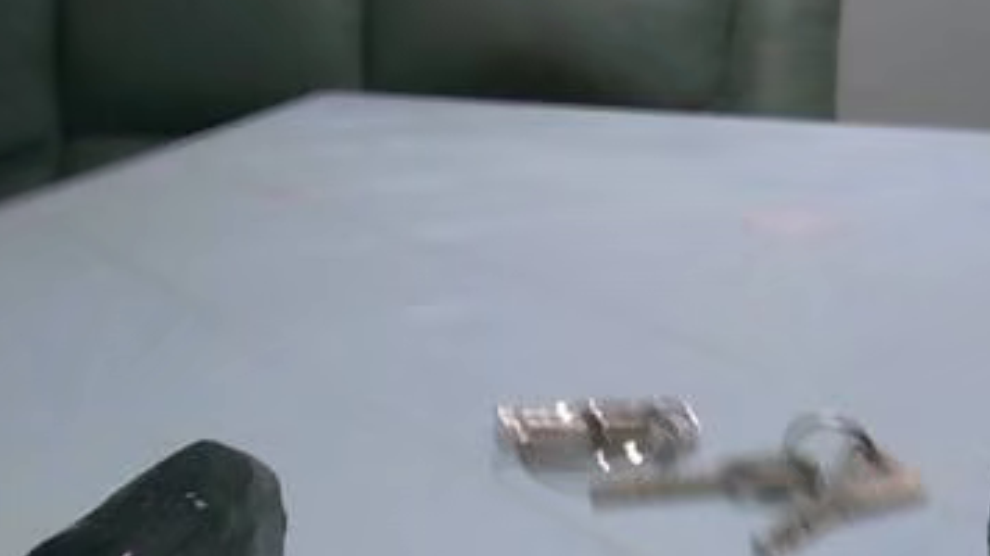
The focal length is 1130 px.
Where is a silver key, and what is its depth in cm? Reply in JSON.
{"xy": [771, 479], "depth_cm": 26.4}
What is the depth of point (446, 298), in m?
0.40
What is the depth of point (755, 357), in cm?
34.6
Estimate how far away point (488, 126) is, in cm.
78.6
